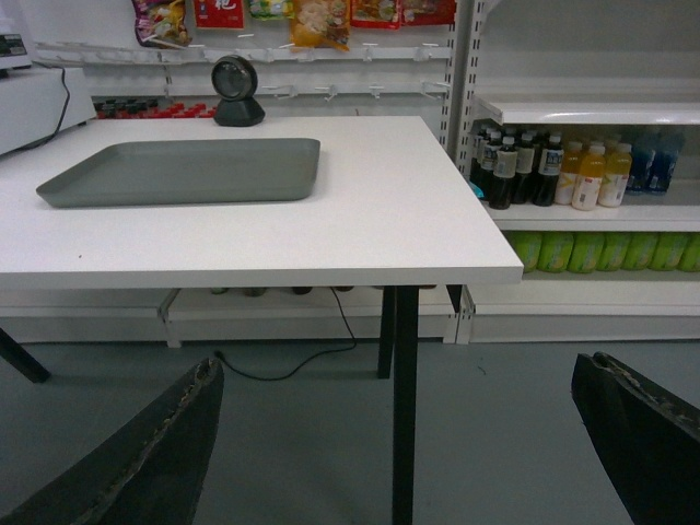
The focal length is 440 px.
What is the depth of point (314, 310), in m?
1.365
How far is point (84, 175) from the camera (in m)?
0.650
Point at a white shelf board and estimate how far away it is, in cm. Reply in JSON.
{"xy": [672, 208], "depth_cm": 136.2}
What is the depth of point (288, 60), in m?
1.383
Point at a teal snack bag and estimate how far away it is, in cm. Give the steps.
Location: (588, 243)
Opposite edges: (573, 249), (600, 255)
Apparent span = √((600 - 573)² + (255 - 249)²) = 28 px
Actual span ≈ 9.4 cm
Distance = focal length × actual span / apparent span = 440 × 9.4 / 28 = 147.7 cm
